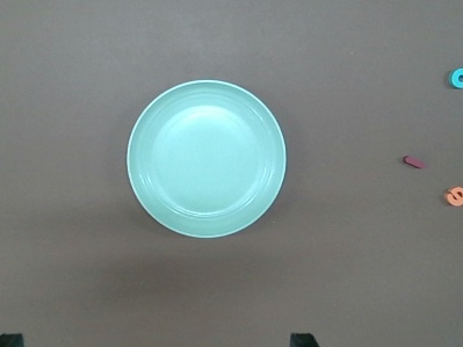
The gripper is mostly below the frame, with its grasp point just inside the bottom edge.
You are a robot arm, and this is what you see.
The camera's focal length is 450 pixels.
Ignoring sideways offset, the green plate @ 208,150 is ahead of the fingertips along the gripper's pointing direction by 42.0 centimeters.
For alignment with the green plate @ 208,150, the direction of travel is right.
